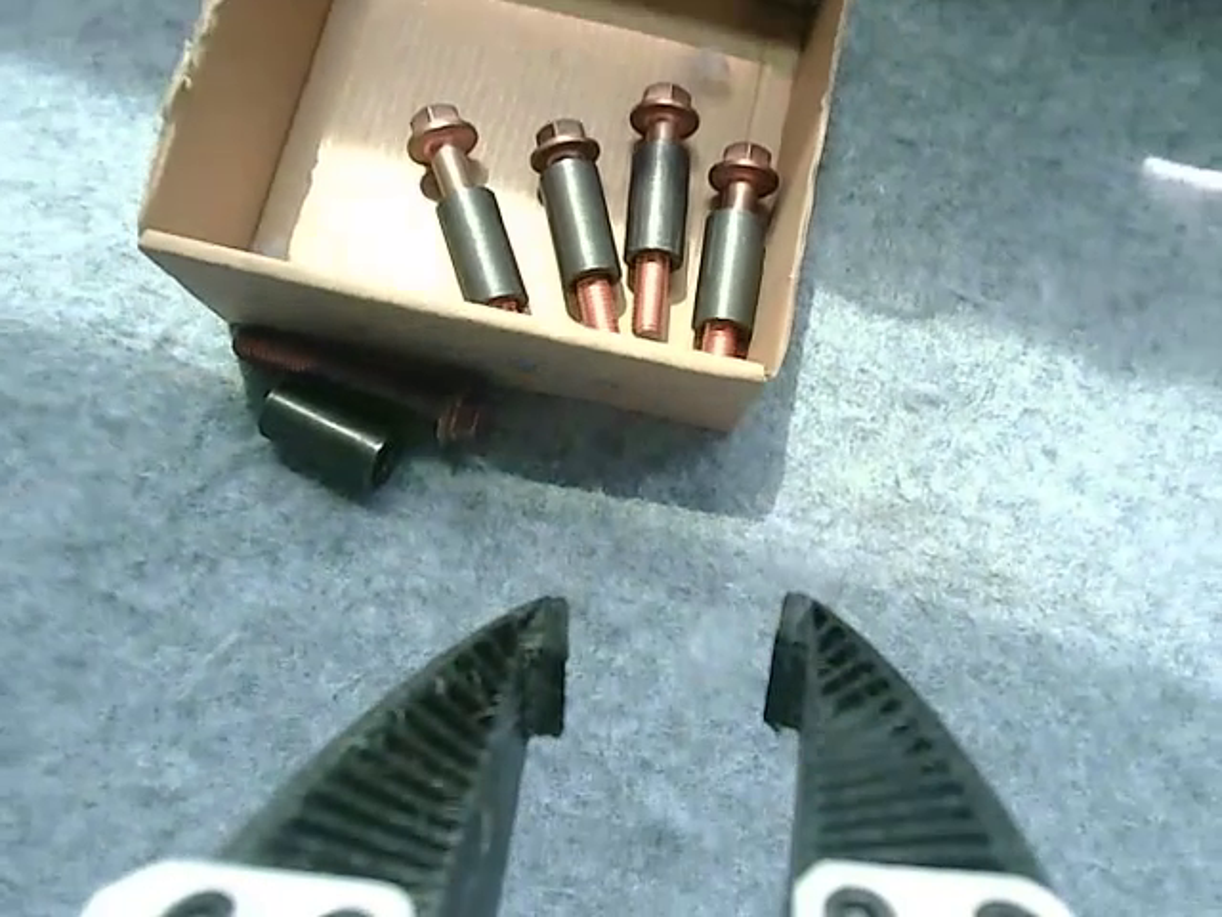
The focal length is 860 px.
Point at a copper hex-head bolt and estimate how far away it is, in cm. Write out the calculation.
Position in the image: (566, 151)
Endpoints: (550, 231), (607, 221)
Apparent size = √((607 - 550)² + (231 - 221)²) = 58 px
True size ≈ 1.6 cm
Distance from the camera = focal length × true size / apparent size = 860 × 1.6 / 58 = 23.7 cm
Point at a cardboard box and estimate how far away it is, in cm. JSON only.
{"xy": [287, 211], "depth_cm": 25.5}
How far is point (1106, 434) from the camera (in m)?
0.26
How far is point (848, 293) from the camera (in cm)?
26.4
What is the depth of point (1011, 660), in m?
0.24
